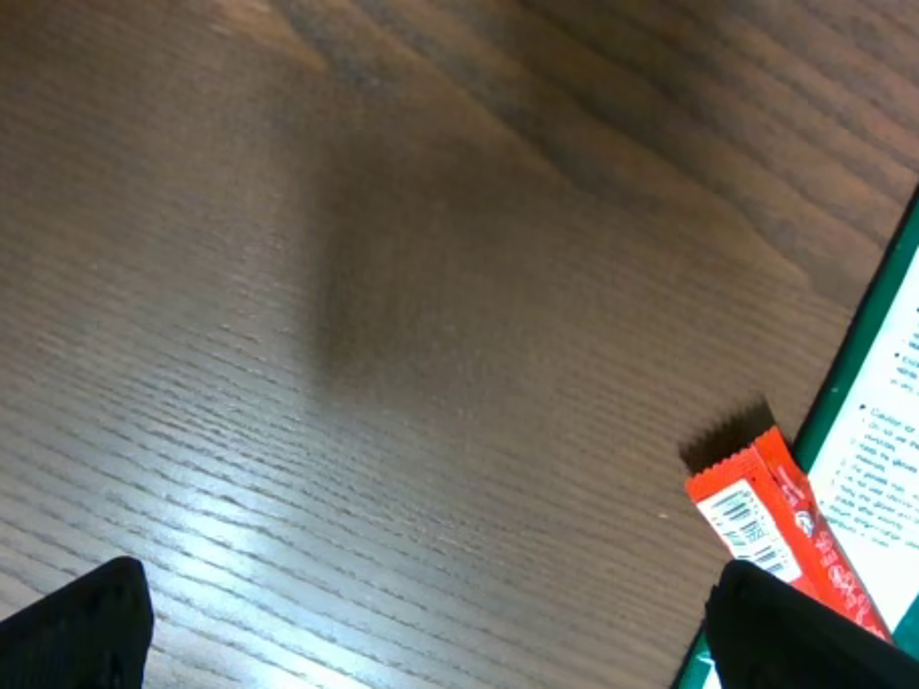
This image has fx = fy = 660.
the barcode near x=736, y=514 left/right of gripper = right
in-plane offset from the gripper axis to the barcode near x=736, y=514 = 9.2 cm to the right, 5.2 cm down
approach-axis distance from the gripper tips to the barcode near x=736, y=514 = 8.3 cm
